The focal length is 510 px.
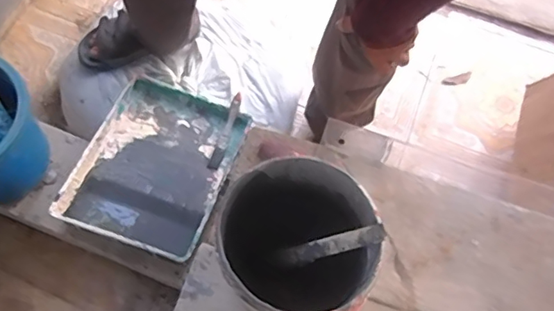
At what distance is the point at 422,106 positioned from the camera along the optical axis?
1307 millimetres

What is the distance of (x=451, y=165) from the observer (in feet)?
4.058

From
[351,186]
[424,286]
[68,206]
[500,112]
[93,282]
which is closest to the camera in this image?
[351,186]

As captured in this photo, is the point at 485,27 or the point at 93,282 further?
the point at 485,27

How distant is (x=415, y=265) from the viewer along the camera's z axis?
72.3cm

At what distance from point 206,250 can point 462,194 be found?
39.2 cm

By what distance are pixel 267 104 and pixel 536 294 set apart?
0.667 meters

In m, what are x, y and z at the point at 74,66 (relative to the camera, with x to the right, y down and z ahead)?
(-0.464, -0.203, 1.162)

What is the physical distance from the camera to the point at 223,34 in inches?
46.82

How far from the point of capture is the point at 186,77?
3.752 ft

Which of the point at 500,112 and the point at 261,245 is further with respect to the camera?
the point at 500,112

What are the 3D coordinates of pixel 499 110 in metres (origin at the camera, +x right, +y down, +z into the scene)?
(0.572, -0.116, 1.309)

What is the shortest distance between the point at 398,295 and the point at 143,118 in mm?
667

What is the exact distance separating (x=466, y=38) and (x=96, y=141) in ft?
3.189

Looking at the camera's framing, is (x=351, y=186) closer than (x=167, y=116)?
Yes

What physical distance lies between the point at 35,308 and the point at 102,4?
0.791 meters

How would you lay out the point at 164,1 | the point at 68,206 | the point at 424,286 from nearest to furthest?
the point at 424,286, the point at 164,1, the point at 68,206

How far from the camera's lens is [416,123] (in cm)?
128.2

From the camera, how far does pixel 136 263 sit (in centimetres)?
98.8

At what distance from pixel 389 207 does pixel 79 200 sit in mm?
614

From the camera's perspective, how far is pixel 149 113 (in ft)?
3.639

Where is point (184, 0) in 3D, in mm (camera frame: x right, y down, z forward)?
(-160, -268, 878)

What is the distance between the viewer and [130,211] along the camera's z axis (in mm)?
997
